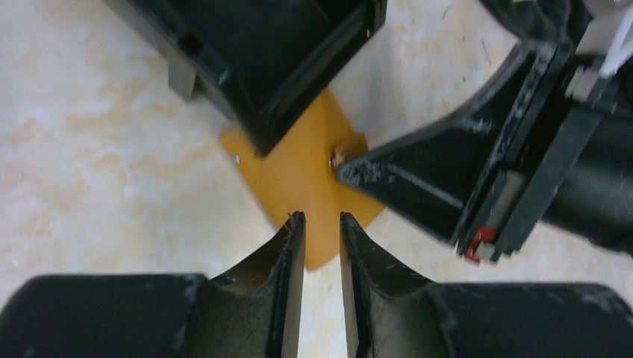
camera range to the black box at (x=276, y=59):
20.7 cm
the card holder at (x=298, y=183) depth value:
20.7 cm
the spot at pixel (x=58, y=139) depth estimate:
16.1 cm
